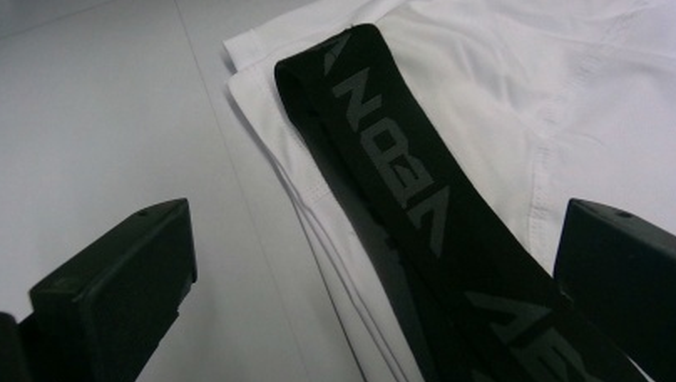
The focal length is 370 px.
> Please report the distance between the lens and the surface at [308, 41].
16.7 cm
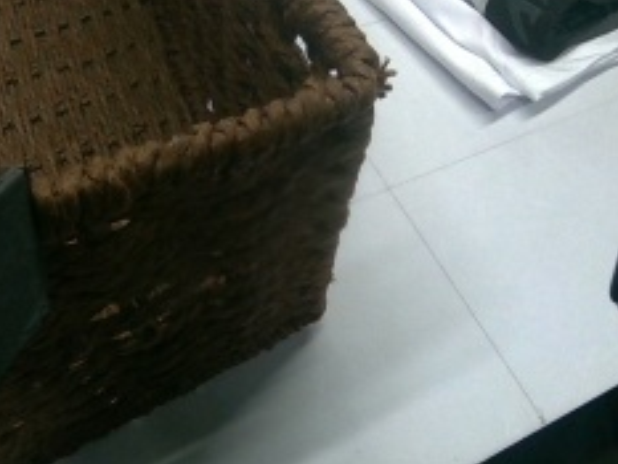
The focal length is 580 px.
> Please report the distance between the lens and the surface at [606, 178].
25.6 cm
